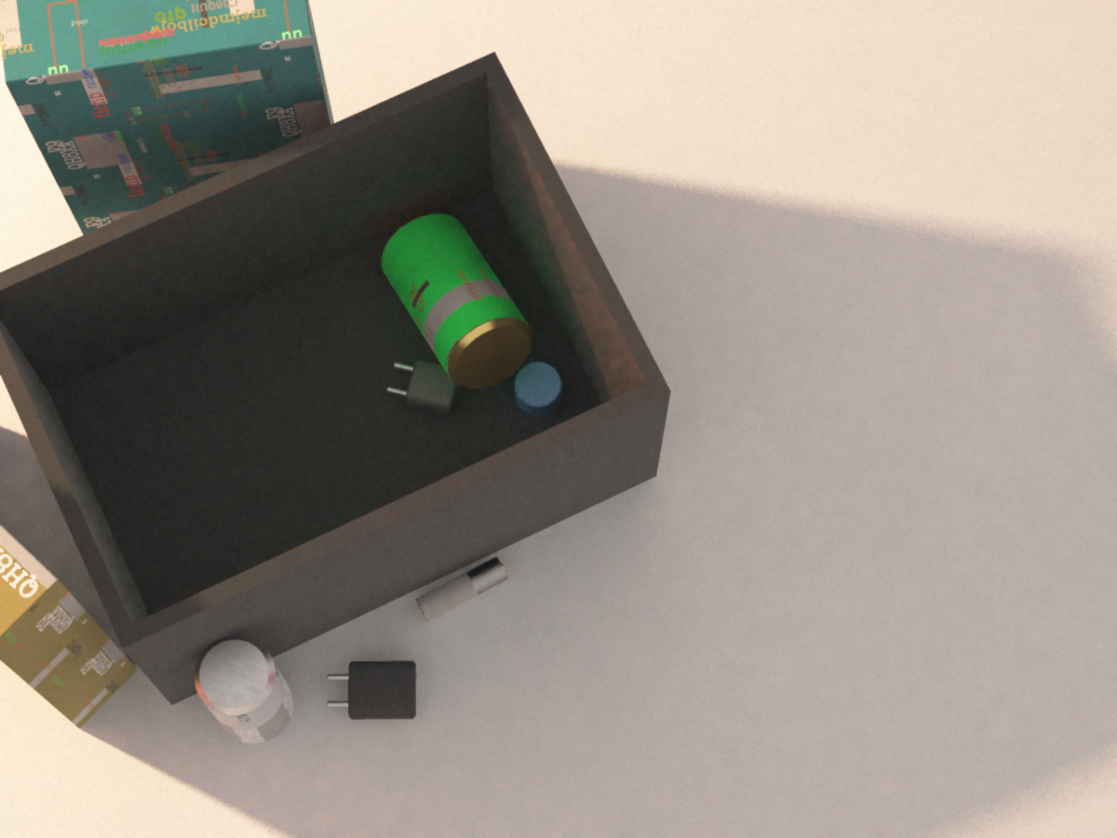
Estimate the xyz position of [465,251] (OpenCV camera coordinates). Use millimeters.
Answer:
(-65, -118, 1817)

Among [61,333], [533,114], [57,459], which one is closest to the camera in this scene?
[57,459]

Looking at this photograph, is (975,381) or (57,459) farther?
(975,381)

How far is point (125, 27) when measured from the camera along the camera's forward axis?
1.630 metres

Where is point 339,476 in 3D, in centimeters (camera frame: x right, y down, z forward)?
(-15.7, 4.1, 184.6)

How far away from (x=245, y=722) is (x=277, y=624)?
0.230ft

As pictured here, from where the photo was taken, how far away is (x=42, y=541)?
1.835 meters

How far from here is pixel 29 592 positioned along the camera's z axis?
1513 millimetres

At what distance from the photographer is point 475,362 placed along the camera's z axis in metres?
1.787

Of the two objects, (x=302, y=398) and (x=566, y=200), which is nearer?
(x=566, y=200)

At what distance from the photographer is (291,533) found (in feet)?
6.019

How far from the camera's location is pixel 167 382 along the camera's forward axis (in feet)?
6.116

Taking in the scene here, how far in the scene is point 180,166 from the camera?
1.799 metres

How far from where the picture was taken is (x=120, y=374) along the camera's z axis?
186.6 centimetres

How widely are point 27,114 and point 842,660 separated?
67.4 cm

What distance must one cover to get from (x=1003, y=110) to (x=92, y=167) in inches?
26.59

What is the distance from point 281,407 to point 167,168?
7.54 inches

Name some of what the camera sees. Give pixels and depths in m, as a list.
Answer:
- cylinder [538, 388]: 1.837 m
- charger [379, 690]: 1.785 m
